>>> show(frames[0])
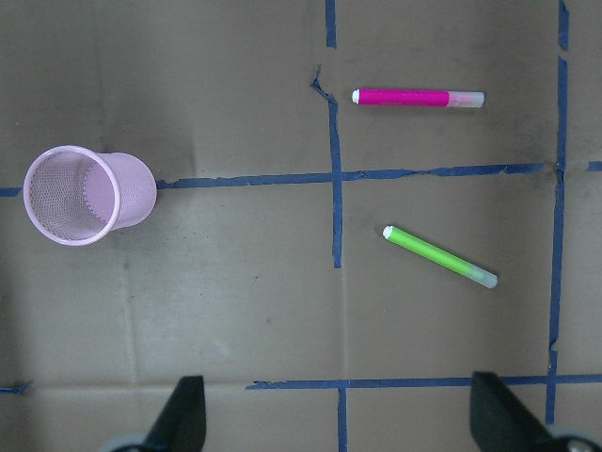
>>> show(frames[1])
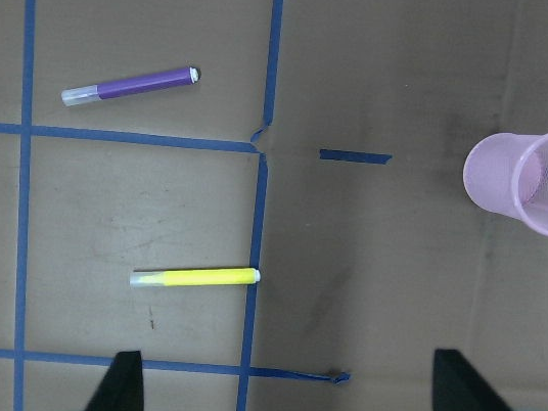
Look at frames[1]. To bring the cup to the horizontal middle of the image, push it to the left.
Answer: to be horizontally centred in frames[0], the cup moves right.
